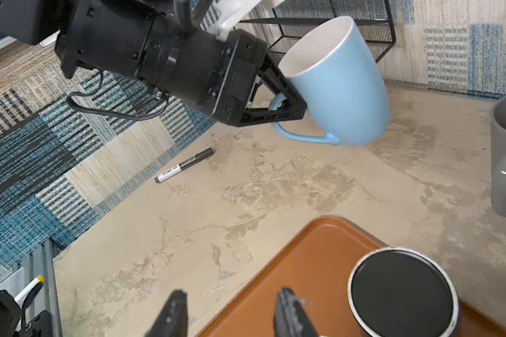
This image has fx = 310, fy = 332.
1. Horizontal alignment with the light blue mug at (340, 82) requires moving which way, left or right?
Right.
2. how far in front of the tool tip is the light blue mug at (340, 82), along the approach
19.8 cm.
